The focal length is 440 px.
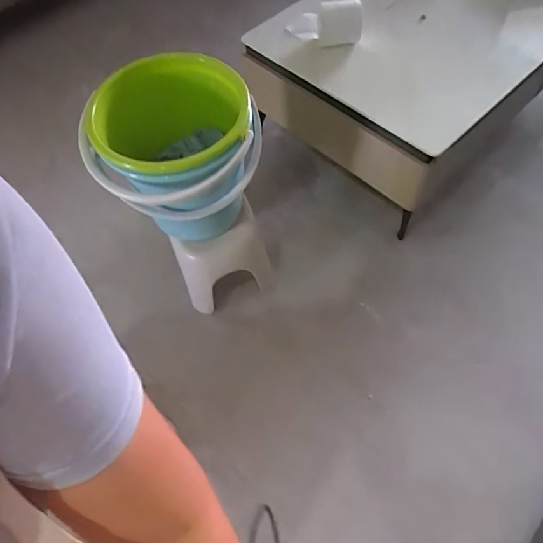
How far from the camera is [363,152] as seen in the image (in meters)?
1.20

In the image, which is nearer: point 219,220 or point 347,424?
point 219,220

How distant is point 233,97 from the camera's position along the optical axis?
0.95 meters

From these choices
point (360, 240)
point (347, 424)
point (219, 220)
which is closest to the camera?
point (219, 220)

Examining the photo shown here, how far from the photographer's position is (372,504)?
3.504ft

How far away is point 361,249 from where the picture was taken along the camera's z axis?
4.908ft

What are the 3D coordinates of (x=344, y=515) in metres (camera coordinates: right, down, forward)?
(0.177, 0.592, 1.059)

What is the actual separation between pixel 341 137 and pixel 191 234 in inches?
20.15

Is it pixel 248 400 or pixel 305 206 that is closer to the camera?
pixel 248 400

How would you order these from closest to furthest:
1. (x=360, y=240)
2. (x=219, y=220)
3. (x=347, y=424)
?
(x=219, y=220)
(x=347, y=424)
(x=360, y=240)

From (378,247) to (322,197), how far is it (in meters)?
0.25

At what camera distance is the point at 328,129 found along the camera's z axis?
4.152 feet

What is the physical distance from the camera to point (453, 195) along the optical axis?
1.21 m

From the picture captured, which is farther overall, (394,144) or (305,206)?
(305,206)

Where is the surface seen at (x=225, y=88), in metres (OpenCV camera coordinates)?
(-0.100, -0.396, 0.945)

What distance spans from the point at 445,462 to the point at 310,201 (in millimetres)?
859

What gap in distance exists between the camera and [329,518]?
1.06 m

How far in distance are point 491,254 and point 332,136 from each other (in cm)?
67.8

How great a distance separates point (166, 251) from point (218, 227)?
0.596 ft

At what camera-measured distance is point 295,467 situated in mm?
1135

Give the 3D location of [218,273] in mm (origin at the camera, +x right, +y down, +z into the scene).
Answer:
(-140, 4, 1146)

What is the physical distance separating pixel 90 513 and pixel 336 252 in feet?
4.40

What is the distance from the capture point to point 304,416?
1.20m
